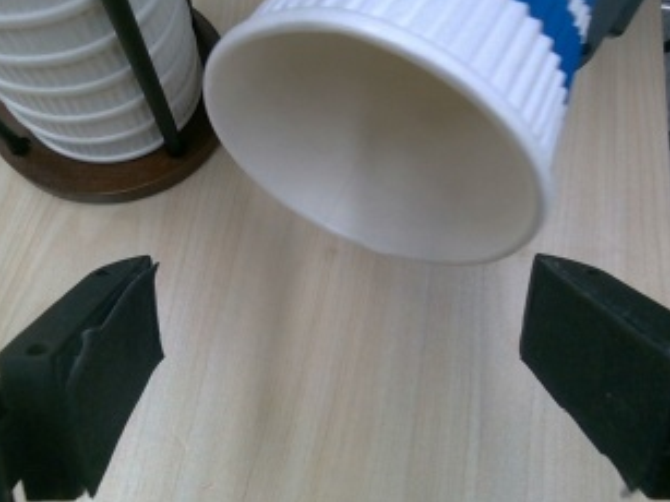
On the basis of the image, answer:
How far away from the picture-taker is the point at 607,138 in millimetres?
237

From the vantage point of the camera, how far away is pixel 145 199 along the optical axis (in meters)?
0.196

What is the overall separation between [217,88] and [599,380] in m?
0.081

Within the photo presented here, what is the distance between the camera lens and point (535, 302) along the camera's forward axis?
0.278ft

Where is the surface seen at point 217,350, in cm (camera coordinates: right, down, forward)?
(-4.6, 3.9, 18.2)

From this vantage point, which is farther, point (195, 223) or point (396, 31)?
point (195, 223)

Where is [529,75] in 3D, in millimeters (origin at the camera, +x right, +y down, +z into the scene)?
(30, -27, 76)

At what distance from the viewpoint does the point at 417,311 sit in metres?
0.198

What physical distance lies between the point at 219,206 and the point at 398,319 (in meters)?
0.089

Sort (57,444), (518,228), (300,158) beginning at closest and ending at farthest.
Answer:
(57,444)
(518,228)
(300,158)

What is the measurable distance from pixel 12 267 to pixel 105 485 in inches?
3.66

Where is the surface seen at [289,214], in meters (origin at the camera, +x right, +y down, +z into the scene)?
(-0.020, -0.015, 0.203)

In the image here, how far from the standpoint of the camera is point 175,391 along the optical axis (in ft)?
0.575

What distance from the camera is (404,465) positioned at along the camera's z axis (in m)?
0.179

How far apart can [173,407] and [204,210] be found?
0.080 meters

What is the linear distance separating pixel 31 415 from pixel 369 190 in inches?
3.35

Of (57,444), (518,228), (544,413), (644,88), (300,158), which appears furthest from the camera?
(644,88)

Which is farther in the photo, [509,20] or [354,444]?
[354,444]

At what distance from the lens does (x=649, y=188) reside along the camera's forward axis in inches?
9.12

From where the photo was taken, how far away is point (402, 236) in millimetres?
117

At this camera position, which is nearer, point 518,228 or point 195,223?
point 518,228

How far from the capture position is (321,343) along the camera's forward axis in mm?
188

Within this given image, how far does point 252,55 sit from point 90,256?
13.6 cm
